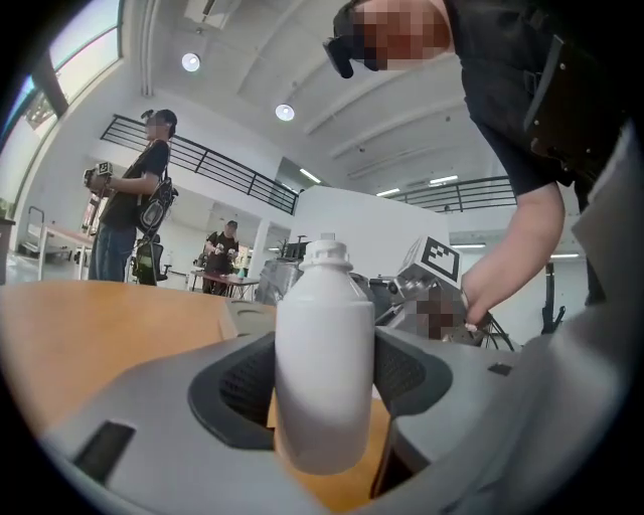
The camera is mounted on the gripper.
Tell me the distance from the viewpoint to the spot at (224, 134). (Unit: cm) Approx. 410.4 cm.
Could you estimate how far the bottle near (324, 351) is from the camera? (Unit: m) Approx. 0.098 m.
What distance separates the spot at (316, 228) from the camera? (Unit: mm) Approx. 4893 mm.
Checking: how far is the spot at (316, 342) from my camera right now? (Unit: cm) Approx. 9.9 cm.
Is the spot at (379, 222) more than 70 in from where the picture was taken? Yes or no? Yes.
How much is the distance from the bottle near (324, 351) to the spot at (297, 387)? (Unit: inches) Approx. 1.7 in.
